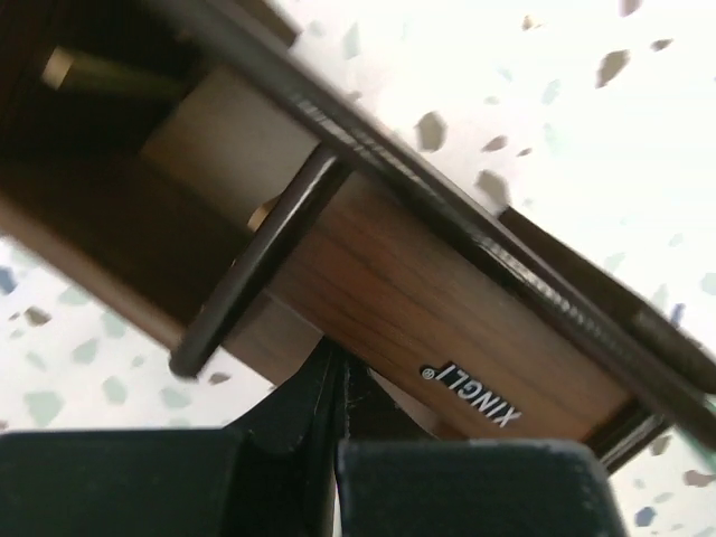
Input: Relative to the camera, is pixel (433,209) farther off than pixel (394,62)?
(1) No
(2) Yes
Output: 1
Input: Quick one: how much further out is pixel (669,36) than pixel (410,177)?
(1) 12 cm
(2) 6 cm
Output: 1
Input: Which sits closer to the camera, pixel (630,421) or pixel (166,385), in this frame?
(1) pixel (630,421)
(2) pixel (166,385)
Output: 1
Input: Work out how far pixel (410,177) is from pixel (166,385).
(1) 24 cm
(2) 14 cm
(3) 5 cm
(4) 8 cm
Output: 1
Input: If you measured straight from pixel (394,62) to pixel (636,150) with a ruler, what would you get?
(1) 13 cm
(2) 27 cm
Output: 1
